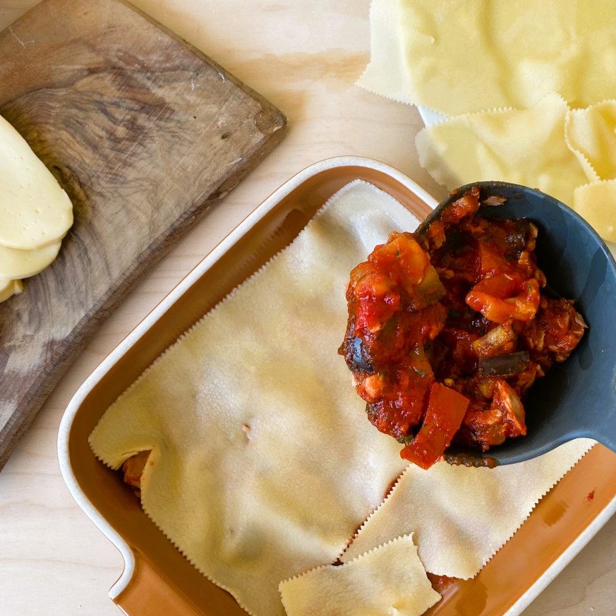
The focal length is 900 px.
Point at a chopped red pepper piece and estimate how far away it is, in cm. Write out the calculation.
Position in the image: (437, 425)
Edges: (416, 466), (454, 391)
Span in pixels = √((454 − 416)² + (466 − 391)²) = 84 px
Actual span ≈ 4.0 cm
Depth = focal length × actual span ÷ span in pixels = 900 × 4.0 ÷ 84 = 42.9 cm
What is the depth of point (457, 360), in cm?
44.3
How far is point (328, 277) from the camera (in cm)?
55.6
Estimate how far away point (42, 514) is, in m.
0.588
